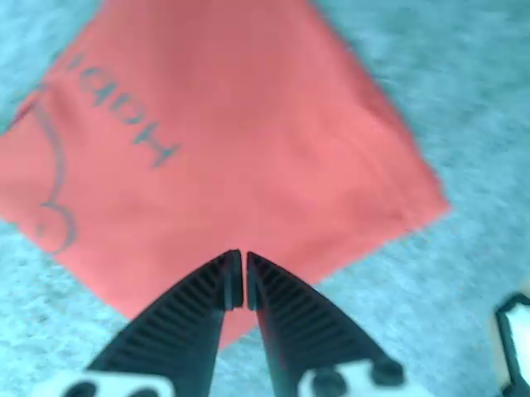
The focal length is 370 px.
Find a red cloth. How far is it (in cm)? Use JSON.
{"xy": [199, 128], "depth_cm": 18.5}
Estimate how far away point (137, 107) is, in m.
0.18
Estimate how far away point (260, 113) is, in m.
0.18
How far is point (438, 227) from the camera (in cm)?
20.0
